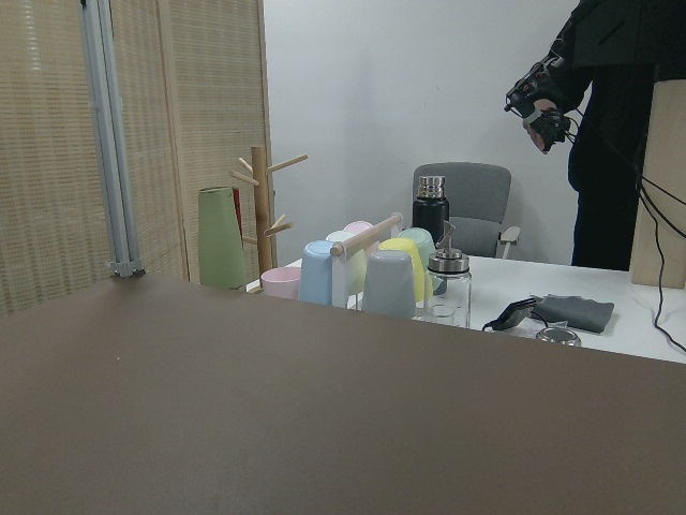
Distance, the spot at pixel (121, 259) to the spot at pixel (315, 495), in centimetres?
54.7 cm
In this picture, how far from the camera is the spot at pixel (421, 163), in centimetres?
247.2 cm
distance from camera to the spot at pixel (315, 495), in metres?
0.319 m
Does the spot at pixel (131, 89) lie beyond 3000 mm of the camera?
no
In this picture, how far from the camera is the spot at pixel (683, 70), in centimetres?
90.2 cm
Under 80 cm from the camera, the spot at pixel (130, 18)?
no
